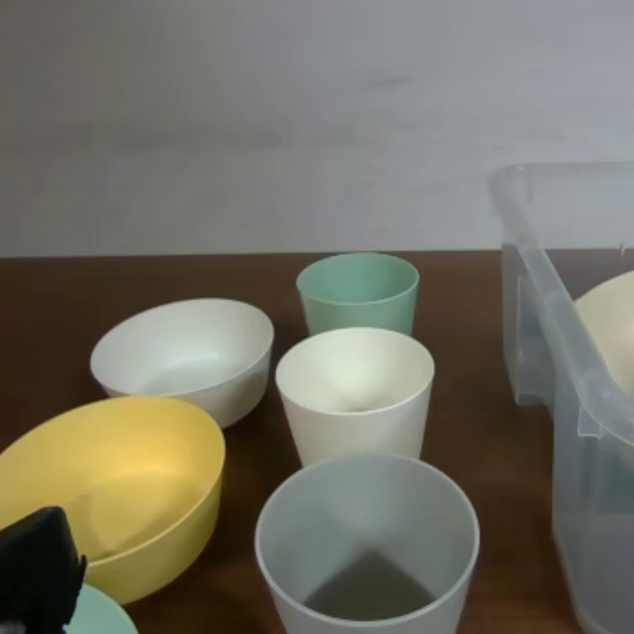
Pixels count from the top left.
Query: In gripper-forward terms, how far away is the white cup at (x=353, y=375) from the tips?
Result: About 215 millimetres.
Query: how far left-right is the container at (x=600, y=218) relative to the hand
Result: 158 millimetres right.
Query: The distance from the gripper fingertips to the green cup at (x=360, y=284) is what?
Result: About 321 millimetres.
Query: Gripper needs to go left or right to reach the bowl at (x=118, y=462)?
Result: Left.
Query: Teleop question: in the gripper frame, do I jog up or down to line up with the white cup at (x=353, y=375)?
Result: Down.
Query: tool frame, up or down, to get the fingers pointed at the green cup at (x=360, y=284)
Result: Down.
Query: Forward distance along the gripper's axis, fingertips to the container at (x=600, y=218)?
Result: About 321 millimetres.
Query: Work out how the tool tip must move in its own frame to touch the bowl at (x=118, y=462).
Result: 144 millimetres left, 149 millimetres down, 202 millimetres forward.
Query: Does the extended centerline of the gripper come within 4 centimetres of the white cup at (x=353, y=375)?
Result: No.
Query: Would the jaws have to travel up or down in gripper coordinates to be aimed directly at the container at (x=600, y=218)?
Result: Down.
